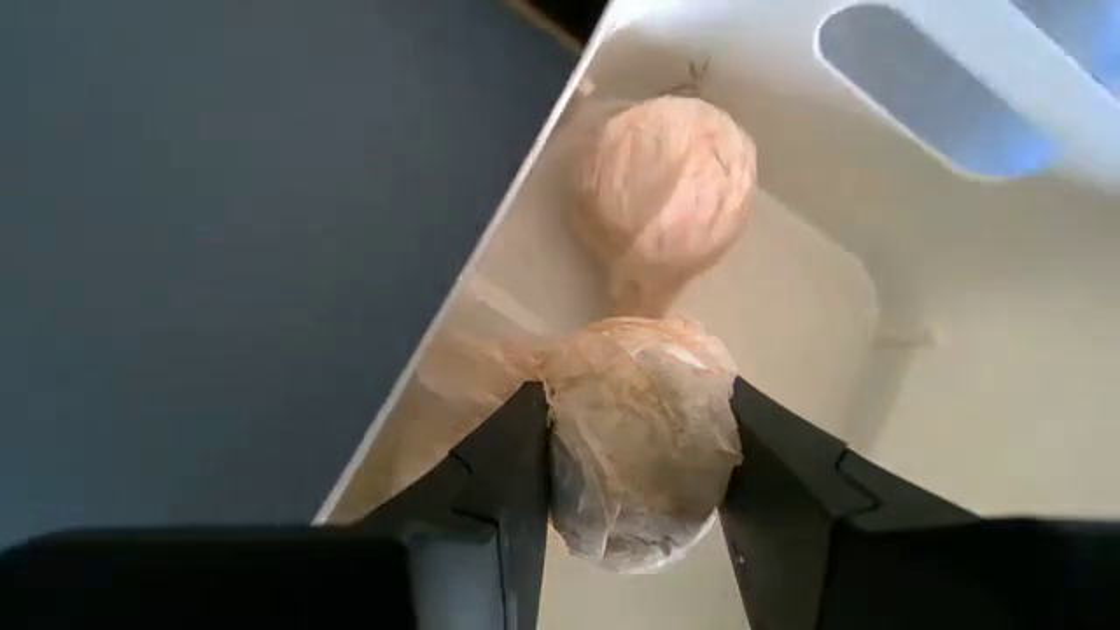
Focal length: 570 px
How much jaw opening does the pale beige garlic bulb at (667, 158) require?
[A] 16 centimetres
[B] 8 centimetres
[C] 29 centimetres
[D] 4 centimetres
D

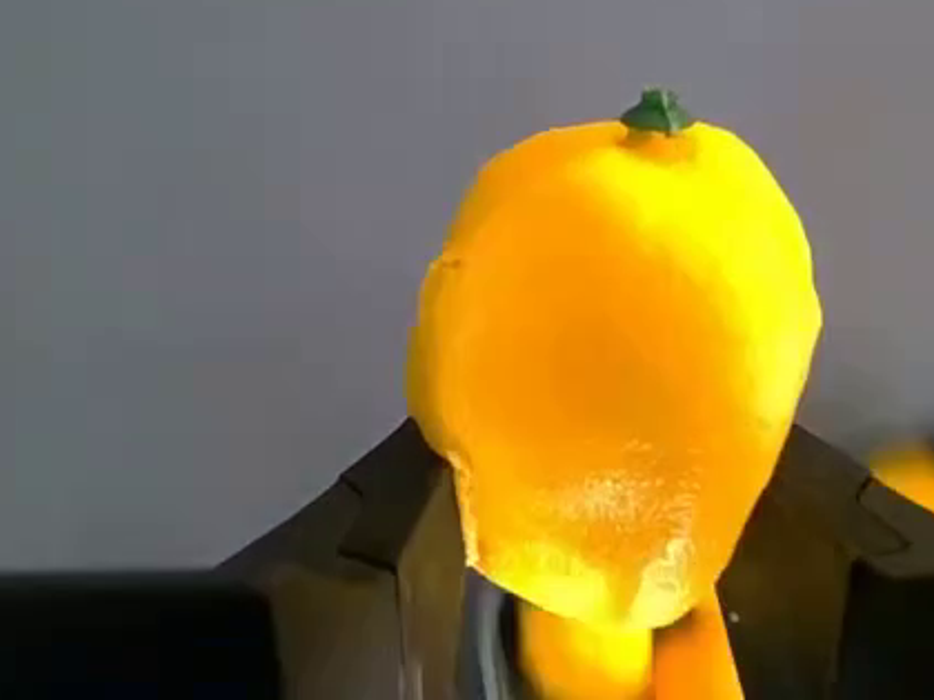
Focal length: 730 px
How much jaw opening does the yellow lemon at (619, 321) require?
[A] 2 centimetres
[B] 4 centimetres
B

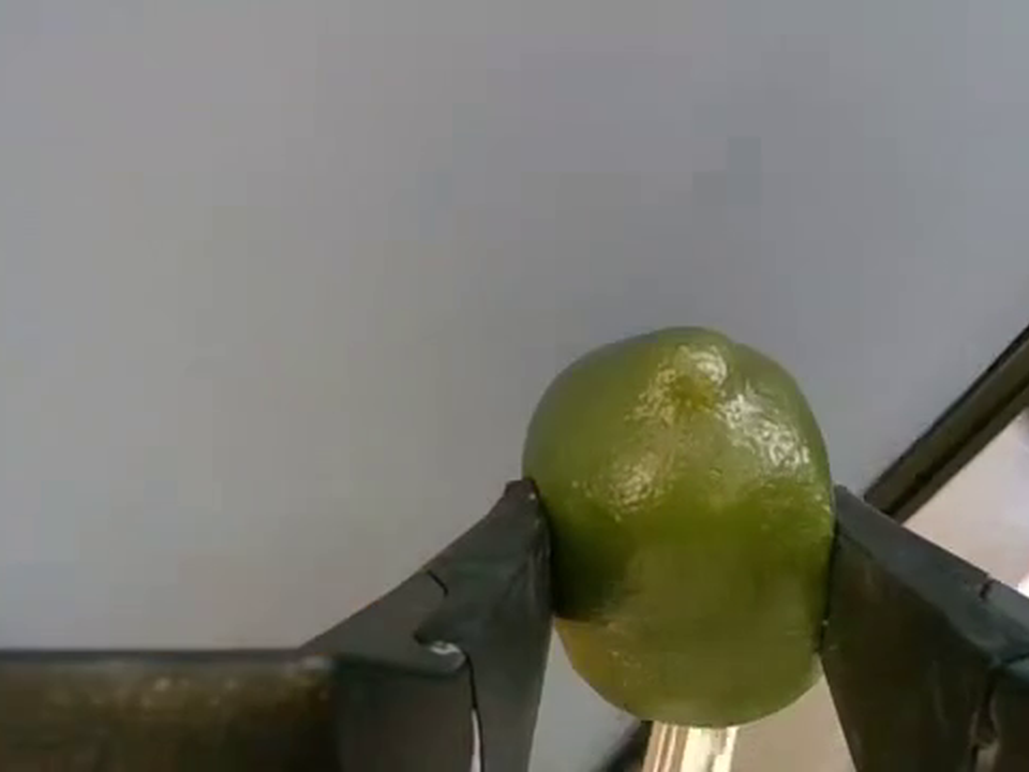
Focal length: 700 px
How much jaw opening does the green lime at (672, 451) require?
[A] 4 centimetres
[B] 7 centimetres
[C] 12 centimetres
A

